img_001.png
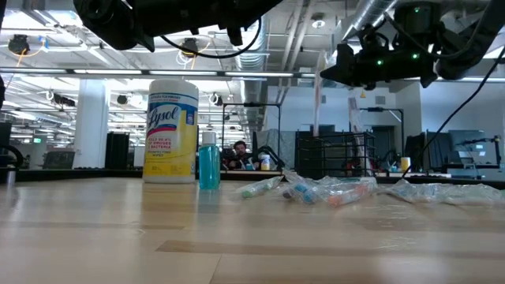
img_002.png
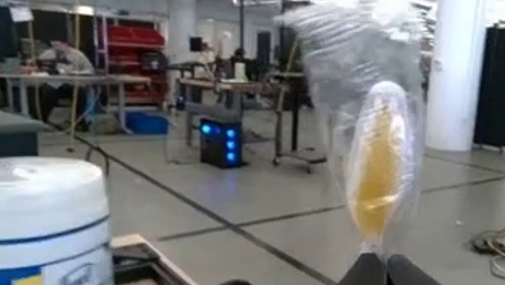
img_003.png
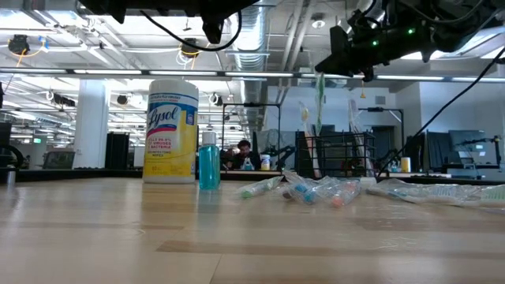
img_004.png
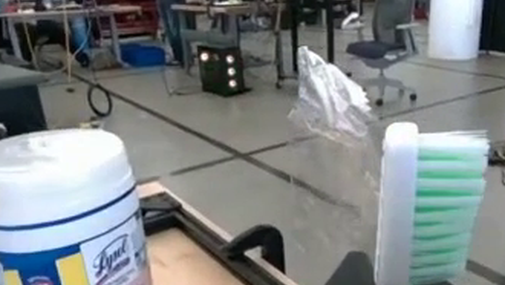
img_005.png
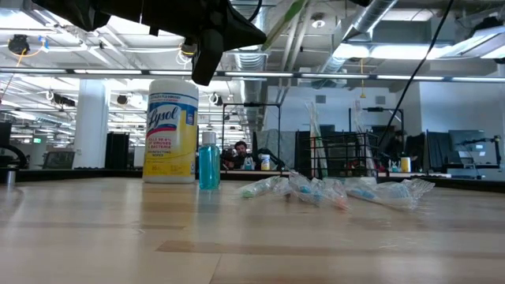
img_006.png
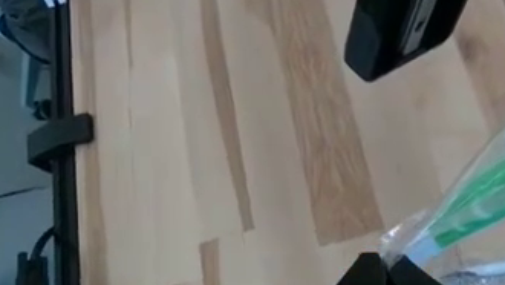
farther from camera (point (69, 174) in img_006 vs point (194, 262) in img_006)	point (69, 174) in img_006
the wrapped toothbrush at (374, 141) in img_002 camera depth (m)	0.11
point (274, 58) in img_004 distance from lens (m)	5.86
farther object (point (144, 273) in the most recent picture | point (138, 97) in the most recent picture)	point (138, 97) in the most recent picture
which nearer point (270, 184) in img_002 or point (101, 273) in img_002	point (101, 273) in img_002
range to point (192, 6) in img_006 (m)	0.46
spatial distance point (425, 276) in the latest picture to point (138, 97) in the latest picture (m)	0.39
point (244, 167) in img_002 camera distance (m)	5.25
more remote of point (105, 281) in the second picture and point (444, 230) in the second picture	point (444, 230) in the second picture
